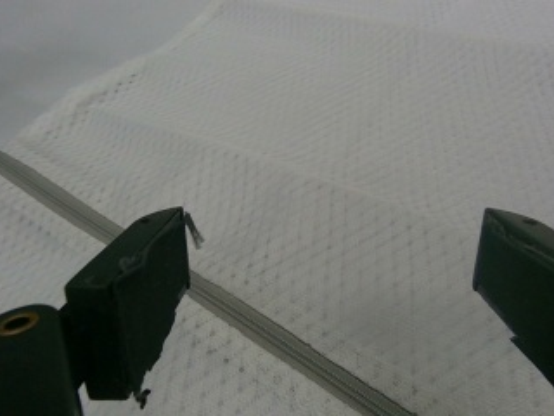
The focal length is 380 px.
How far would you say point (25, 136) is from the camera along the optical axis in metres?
0.27

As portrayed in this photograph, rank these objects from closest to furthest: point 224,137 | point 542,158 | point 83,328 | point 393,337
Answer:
point 83,328 < point 393,337 < point 542,158 < point 224,137

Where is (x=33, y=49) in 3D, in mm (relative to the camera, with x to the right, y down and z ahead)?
(-218, -143, 349)

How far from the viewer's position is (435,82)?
0.750ft

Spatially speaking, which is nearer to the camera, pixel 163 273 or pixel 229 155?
pixel 163 273

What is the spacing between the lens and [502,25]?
25.1 centimetres

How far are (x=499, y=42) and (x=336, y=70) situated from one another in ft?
0.36

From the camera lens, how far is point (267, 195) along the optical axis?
19.2 centimetres

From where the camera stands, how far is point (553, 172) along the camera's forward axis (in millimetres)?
175

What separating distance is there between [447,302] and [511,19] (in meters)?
0.22

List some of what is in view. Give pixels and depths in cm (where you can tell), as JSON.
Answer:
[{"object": "zip", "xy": [227, 304], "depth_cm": 16.1}, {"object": "mesh", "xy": [416, 130]}]

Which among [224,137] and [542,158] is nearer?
[542,158]

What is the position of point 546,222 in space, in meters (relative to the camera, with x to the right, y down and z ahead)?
(0.120, 0.007, 0.160)

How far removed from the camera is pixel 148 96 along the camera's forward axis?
270 mm

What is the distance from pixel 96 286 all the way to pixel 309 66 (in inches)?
9.02

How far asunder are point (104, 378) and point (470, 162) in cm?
18.3

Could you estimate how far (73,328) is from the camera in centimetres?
6.9

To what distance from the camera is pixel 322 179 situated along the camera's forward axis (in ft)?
0.63
